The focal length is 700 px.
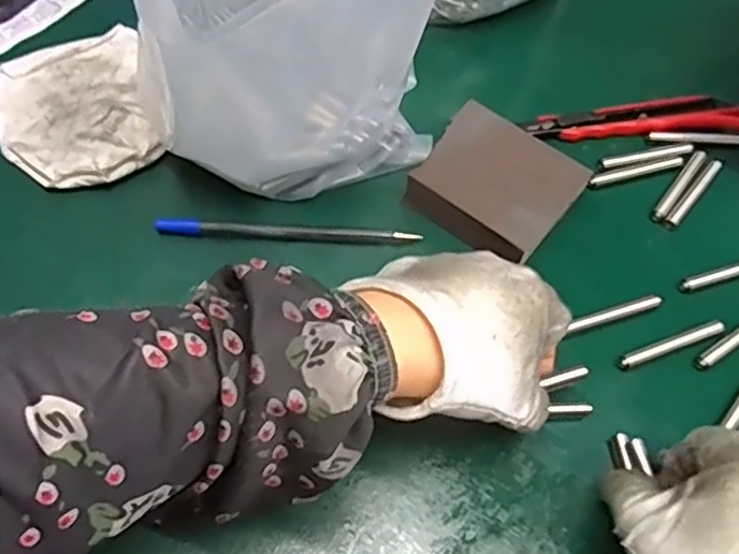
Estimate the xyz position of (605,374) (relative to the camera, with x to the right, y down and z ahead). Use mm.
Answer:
(116, 48, 349)

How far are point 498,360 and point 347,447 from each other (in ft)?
0.217

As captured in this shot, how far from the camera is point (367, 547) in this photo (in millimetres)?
302

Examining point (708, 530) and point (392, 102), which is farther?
point (392, 102)

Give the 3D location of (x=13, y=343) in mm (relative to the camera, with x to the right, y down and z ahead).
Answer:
(-111, 21, 213)

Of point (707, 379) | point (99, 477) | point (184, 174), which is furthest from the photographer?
point (184, 174)

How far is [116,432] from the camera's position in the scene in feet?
0.699

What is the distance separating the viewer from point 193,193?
15.75 inches

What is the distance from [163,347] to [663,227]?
0.965 feet

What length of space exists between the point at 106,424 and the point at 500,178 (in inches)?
9.84

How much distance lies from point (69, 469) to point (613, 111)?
36.3 cm

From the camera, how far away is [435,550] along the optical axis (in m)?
0.302

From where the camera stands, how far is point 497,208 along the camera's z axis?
37.1 centimetres

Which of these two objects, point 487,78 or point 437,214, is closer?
point 437,214

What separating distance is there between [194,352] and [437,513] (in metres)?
0.145

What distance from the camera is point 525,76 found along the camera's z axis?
538 mm

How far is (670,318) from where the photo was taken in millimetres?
366

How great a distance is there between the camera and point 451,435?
1.083ft

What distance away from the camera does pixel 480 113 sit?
16.01 inches

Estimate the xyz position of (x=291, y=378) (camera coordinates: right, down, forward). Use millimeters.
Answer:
(-25, 32, 222)

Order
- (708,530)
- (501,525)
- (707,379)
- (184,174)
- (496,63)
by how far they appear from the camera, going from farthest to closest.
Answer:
(496,63)
(184,174)
(707,379)
(501,525)
(708,530)

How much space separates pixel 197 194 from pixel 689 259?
277 millimetres
